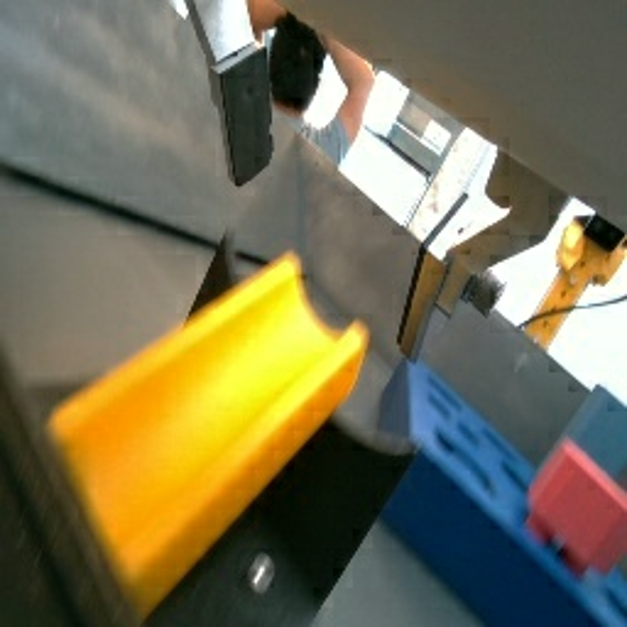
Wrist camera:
The surface at <138, 598> and the surface at <231, 407>: which of them is farther from the lens?
Answer:
The surface at <231, 407> sits farther back.
How much distance separates the camera from the surface at <131, 566>?
Answer:
Around 9.6 centimetres.
Which one's further back, the surface at <427, 177> or the surface at <72, 233>?
Answer:
The surface at <427, 177> is further away.
Depth estimate for the surface at <255, 324>, please.
Answer:
It's 15.5 centimetres away.
Tell me if the surface at <576, 586> is nearer to the camera than 50 centimetres.
Answer:
Yep.
how far apart the surface at <231, 407> and the surface at <255, 324>
Answer:
About 2.8 centimetres apart.
